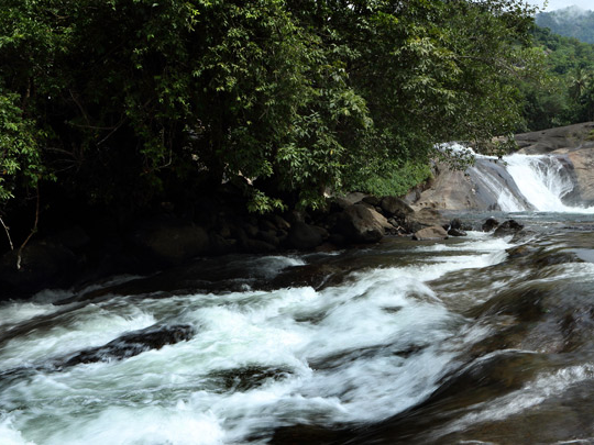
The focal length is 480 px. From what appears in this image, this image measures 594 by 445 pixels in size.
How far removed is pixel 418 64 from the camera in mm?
10377

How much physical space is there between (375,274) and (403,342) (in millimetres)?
3673

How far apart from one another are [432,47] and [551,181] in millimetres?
20229

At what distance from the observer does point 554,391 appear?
2.97 meters

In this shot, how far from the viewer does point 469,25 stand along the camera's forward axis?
13.1 m

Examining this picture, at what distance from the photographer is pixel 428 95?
34.2 feet

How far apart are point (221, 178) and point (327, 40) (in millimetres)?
4329

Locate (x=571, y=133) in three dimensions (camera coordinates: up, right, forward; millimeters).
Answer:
(6718, 20656, 34750)

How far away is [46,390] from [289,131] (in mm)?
6097

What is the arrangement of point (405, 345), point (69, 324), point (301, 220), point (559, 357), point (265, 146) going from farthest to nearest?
point (301, 220) → point (265, 146) → point (69, 324) → point (405, 345) → point (559, 357)

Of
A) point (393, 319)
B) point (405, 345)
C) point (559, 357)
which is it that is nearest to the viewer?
point (559, 357)

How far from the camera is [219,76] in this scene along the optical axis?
8.51 metres

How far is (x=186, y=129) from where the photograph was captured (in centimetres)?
1039

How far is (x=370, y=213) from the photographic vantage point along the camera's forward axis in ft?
46.8

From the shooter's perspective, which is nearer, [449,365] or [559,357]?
[559,357]

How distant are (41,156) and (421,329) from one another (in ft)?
26.0

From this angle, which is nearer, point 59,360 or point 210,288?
point 59,360

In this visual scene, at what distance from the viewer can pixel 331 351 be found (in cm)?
544

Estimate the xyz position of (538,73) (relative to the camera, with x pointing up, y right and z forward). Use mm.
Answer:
(4044, 6518, 12534)

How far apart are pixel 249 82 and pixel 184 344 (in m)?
4.83

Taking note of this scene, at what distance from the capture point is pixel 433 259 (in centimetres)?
1001

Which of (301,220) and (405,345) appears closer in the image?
(405,345)

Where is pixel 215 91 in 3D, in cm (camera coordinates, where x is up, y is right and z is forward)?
(250, -155, 936)
